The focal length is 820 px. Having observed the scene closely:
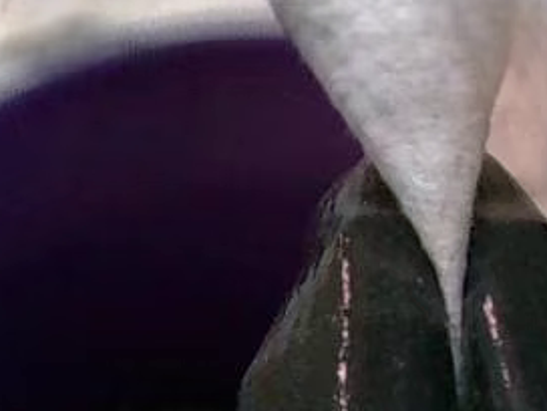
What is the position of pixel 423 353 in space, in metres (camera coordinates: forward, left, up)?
(0.061, -0.011, -0.011)

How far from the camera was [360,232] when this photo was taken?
66 mm

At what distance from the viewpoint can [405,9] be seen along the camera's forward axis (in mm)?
68

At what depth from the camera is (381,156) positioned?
0.069 metres

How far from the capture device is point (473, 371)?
0.200 feet

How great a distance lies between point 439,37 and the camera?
0.068 meters

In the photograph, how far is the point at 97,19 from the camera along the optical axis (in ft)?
3.394

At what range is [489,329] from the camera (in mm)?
61

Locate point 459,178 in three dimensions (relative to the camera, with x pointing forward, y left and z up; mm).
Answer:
(67, -16, 2)

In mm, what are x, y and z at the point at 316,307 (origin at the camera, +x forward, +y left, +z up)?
(64, -3, -8)

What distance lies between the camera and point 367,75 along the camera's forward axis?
0.227ft

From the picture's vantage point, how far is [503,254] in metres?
0.064
